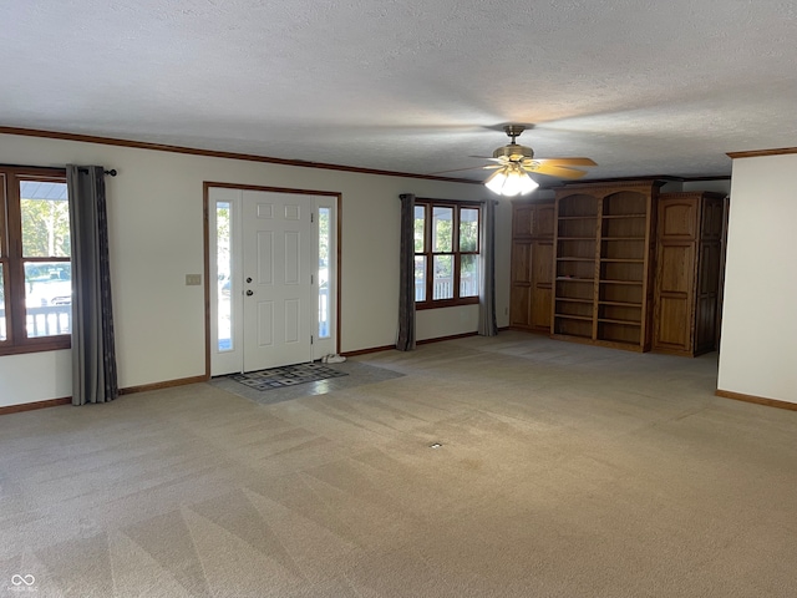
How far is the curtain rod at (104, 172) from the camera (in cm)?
538.3
